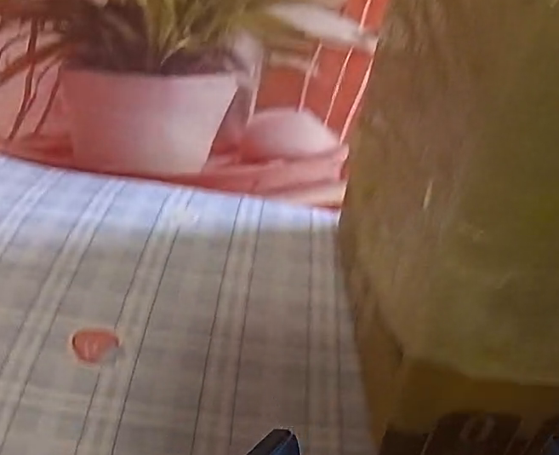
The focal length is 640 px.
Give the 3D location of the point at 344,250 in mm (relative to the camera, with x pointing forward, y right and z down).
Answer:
(371, 38, 13)

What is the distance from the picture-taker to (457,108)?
18.8 centimetres

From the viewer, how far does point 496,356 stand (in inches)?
7.96

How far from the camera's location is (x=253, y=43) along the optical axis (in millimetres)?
467

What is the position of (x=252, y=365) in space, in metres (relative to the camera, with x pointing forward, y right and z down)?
(0.302, -0.014, 0.065)

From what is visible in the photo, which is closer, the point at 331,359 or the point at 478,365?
the point at 478,365

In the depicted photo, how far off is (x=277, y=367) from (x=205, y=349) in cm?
3.7

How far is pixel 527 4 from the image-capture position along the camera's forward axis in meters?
0.147

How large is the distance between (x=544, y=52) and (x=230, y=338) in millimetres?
216

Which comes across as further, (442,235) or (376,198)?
(376,198)

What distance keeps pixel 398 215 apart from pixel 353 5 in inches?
11.06

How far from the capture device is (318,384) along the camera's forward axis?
29.6cm

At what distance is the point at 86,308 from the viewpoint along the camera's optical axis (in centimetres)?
32.2

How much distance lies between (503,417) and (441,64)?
132 mm

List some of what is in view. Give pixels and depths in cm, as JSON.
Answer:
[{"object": "pale checked tablecloth", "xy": [48, 313], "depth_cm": 31.4}]

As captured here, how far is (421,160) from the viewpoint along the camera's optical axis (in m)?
0.218

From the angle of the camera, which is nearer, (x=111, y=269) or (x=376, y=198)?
(x=376, y=198)

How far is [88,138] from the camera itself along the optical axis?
1.566ft
